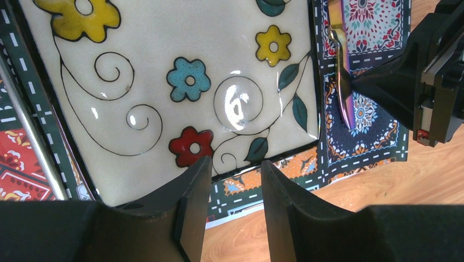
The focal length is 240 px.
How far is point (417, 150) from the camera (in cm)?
32.1
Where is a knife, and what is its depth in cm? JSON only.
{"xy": [337, 35], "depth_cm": 23.5}
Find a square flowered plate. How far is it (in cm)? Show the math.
Location: (183, 78)
Edge pixels: (59, 102), (318, 102)
Size in the image = 318 − 59 = 259 px
True size ≈ 21.2 cm
Distance = focal length × true size ÷ size in the image = 240 × 21.2 ÷ 259 = 19.6 cm
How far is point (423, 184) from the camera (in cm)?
34.2
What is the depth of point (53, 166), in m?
0.180
